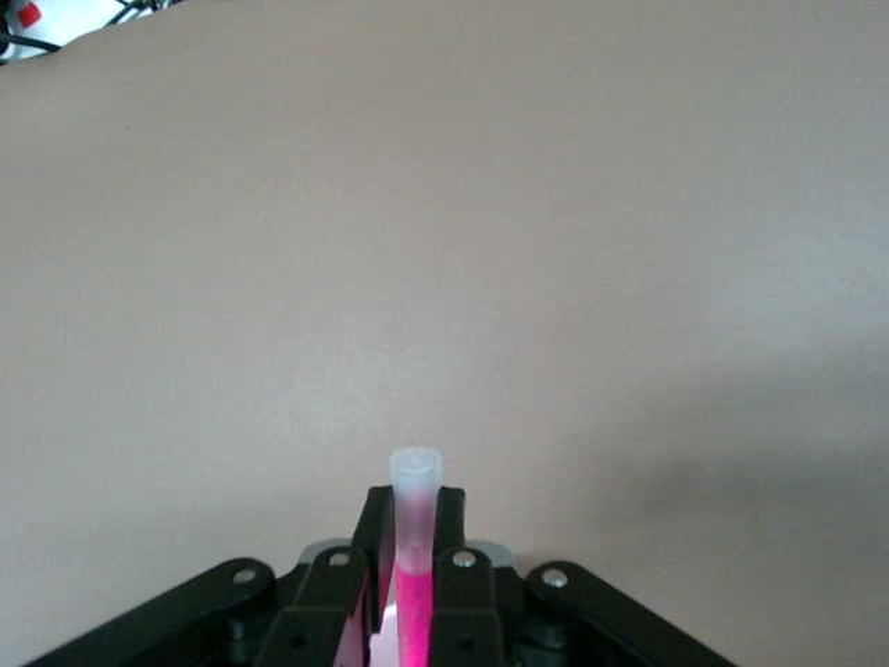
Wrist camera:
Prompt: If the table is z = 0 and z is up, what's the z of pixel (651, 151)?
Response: 0.0 centimetres

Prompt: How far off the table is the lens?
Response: 36.3 centimetres

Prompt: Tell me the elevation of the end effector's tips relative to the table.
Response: 19.9 centimetres

